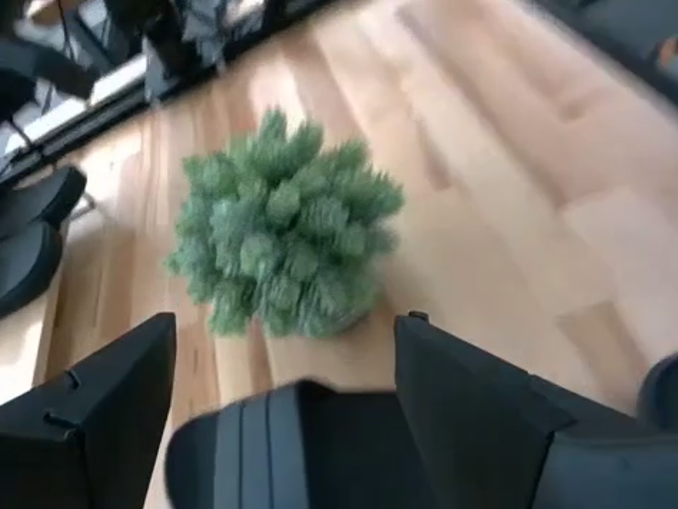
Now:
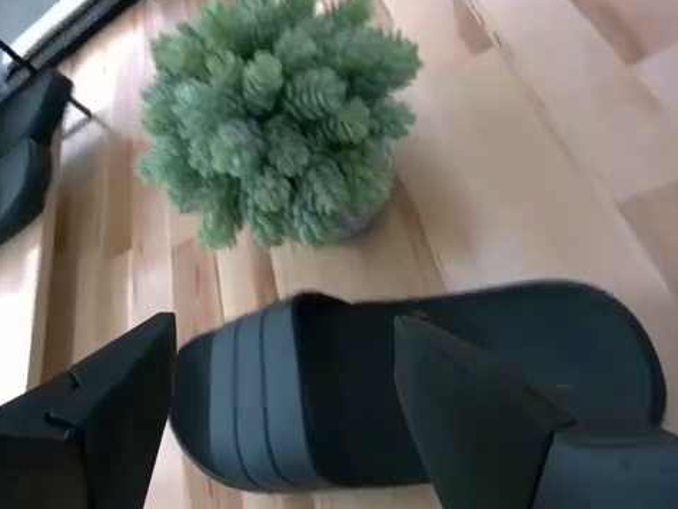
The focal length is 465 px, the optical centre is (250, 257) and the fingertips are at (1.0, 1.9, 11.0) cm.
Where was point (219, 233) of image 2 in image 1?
[232, 322]
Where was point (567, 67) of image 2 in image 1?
[511, 209]
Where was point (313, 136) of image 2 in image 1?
[320, 249]
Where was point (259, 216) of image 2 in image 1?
[271, 311]
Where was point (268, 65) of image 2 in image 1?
[290, 192]
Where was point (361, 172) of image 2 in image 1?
[356, 279]
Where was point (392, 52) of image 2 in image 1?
[384, 190]
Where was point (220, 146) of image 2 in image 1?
[250, 253]
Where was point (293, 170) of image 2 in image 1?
[304, 276]
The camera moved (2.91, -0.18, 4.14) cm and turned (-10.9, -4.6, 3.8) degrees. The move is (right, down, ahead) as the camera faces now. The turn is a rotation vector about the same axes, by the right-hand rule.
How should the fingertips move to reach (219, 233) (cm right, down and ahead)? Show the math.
In image 1: (232, 322)
Lens distortion: small
Without the rotation = (232, 322) rotated by (10.9, 4.6, -3.8) degrees = (271, 233)
Shift in x = 271 - 219 = 52 px
Pixels from centre = 271 - 250 = 21 px
Depth = (focal length · move right - pixels from centre · move ahead) / shift = (465 · 2.91 - 21 · 4.14) / 52 = (1353.15 - 86.94) / 52 = 1266.21 / 52 = 24.4 cm
Right of the camera = (x - centre x) · depth / focal length = (219 - 250) · 24.4 / 465 = -1.6 cm
Down from the camera = (y - centre y) · depth / focal length = (233 - 257) · 24.4 / 465 = -1.3 cm
Offset = (right, down, depth) - fingertips = (-1.6, -1.3, 24.4) - (1.0, 1.9, 11.0) = (-2.6, -3.2, 13.4) cm
Between the fingers? no
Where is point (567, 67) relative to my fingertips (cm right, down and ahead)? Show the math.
In image 1: (511, 209)
Lens distortion: small
Without the rotation = (511, 209) rotated by (10.9, 4.6, -3.8) degrees = (568, 91)
Shift in y = 91 - 67 = 24 px
Pixels from centre = 91 - 257 = -166 px
Depth = (focal length · move down - pixels from centre · move ahead) / shift = (465 · (-0.18) - (-166) · 4.14) / 24 = (-83.7 - (-687.24)) / 24 = 603.54 / 24 = 25.1 cm
Right of the camera ≈ 17.3 cm
Down from the camera ≈ -10.4 cm
Offset = (right, down, depth) - fingertips = (17.3, -10.4, 25.1) - (1.0, 1.9, 11.0) = (16.3, -12.3, 14.1) cm
Between the fingers? no
